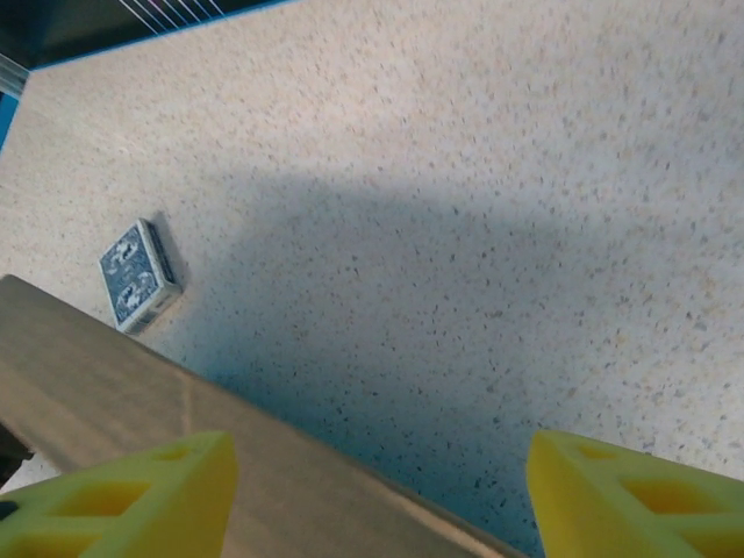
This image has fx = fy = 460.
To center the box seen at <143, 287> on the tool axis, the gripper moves 0.202 m left and 0.104 m down.
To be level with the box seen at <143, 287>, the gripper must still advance 0.281 m.
